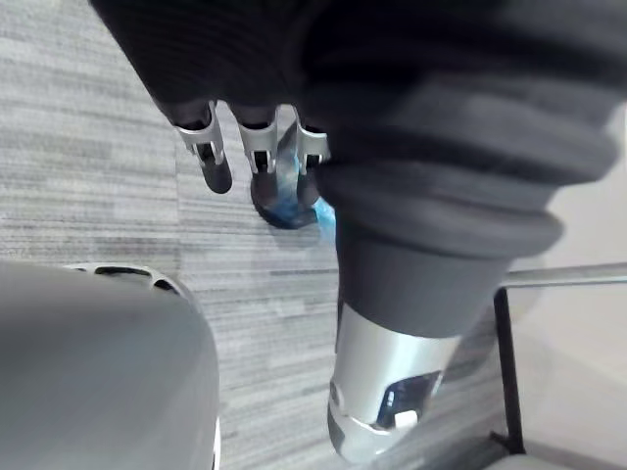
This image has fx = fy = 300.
<question>Please report the distance between the lens and the surface at (x=53, y=390). Measure in centimetres.</question>
<answer>8.3 cm.</answer>
<question>Depth to the surface at (x=287, y=16), please. Measure in centimetres.</question>
<answer>5.0 cm.</answer>
<question>How far away from the viewer does the surface at (x=522, y=436) sit (centimetres)?</question>
<answer>106.8 cm.</answer>
<question>Find the distance between the surface at (x=510, y=208) and the camera. Measure in centimetres.</question>
<answer>6.1 cm.</answer>
<question>Identify whichever of the surface at (x=386, y=351) and the surface at (x=47, y=51) lies farther from the camera.</question>
<answer>The surface at (x=47, y=51).</answer>
